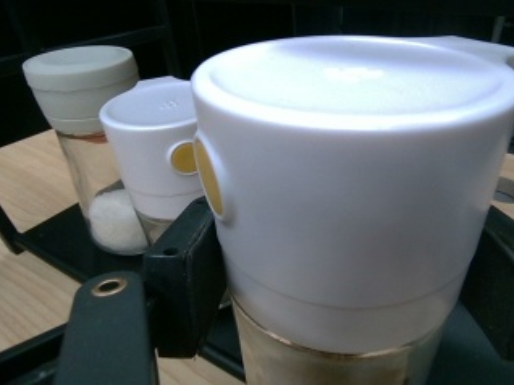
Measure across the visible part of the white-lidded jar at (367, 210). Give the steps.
Physical size ≈ 4.4 cm
Opposite edges: (214, 210), (487, 210)
Size in the image = 487 − 214 = 273 px
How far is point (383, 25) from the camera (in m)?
1.858
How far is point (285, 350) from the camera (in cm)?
6.5
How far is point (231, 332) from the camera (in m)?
0.208
